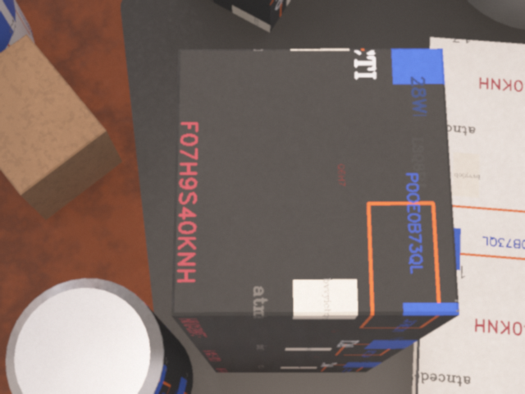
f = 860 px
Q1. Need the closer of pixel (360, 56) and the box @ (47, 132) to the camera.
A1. Pixel (360, 56).

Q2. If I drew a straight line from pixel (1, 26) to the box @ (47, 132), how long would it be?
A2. About 5.6 cm.

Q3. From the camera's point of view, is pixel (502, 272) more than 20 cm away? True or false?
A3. True.

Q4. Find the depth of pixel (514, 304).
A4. About 40.7 cm.

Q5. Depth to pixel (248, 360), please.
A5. About 34.8 cm.

